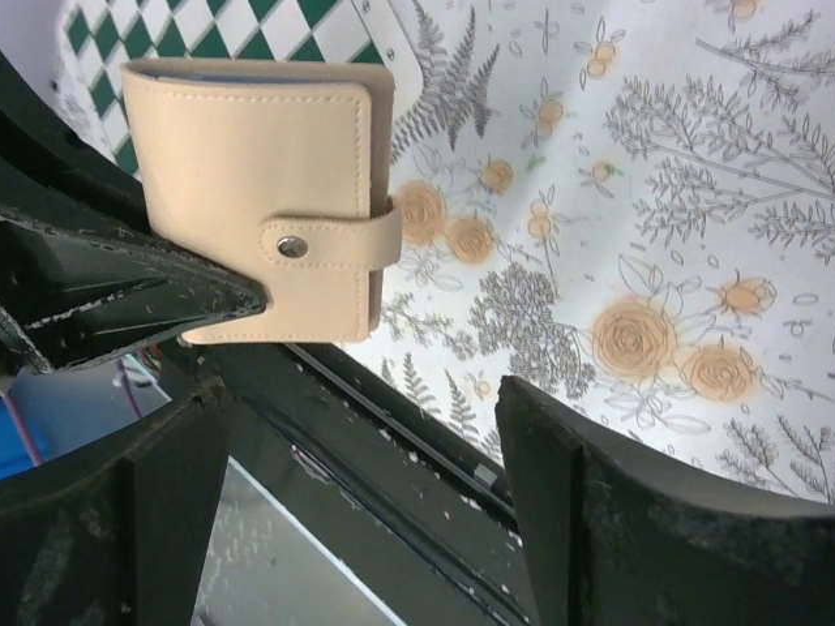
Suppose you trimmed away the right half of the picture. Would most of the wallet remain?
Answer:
yes
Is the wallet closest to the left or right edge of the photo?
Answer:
left
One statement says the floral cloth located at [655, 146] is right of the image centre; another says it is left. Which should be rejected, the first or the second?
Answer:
the second
